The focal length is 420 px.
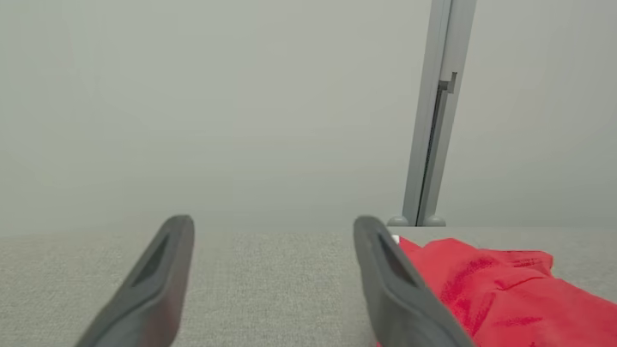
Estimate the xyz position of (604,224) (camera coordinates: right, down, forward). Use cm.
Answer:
(58.1, 10.2, 84.6)

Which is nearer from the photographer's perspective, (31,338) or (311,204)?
(31,338)

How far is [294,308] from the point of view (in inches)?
12.99

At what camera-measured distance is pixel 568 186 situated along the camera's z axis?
81.4 cm

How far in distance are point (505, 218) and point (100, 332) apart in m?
0.871

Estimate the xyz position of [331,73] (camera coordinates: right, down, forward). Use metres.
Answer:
(0.037, -0.164, 0.706)

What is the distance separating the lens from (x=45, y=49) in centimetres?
66.4

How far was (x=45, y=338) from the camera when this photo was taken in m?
0.289

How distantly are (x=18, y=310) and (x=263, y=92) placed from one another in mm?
486

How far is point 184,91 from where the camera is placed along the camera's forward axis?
2.301 ft

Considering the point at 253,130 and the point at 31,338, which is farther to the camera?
the point at 253,130

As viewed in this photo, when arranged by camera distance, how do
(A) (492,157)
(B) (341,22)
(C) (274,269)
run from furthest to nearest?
(A) (492,157) > (B) (341,22) > (C) (274,269)

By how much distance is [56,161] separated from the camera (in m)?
0.731

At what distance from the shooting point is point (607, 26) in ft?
2.339

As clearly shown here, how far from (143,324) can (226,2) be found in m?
0.662

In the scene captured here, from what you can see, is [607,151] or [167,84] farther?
[607,151]

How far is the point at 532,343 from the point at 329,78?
54.6 centimetres

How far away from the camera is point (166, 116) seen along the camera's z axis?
28.12 inches

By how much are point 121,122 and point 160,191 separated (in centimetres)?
13.9

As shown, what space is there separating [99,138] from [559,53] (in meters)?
0.789

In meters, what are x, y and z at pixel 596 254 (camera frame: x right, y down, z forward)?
(0.280, 0.080, 0.417)

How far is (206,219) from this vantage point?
0.782 m

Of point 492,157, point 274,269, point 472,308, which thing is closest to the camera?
point 472,308
